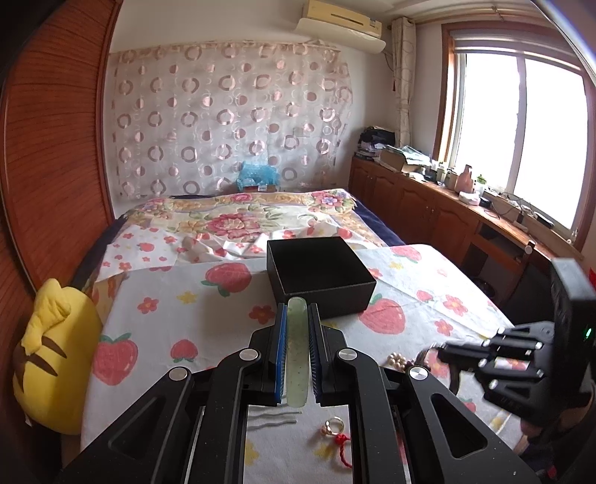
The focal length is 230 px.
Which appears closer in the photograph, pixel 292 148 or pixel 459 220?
pixel 459 220

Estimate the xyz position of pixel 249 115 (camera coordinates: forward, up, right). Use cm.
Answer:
(174.5, 122.4, -43.3)

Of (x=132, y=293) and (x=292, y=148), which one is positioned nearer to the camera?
(x=132, y=293)

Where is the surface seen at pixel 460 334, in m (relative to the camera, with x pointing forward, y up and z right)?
(0.283, -0.130, 0.262)

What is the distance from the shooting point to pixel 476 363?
13.9 centimetres

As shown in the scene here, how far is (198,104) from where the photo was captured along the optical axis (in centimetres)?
153.2

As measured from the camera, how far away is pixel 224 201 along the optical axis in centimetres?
134.5

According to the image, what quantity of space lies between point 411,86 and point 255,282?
2.405 meters

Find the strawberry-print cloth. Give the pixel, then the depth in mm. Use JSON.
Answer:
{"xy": [168, 317], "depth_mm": 276}

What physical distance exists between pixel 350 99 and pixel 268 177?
1161 mm

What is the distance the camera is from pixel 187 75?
1.336 meters

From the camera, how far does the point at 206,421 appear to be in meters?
0.041

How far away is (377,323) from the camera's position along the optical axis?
305mm

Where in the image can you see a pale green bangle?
(297,346)

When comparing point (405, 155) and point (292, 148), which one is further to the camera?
point (292, 148)

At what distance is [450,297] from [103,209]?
57.38 inches

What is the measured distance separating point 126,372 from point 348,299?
0.303 meters

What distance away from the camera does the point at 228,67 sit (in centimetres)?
142.5

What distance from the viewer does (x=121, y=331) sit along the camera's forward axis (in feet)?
0.771
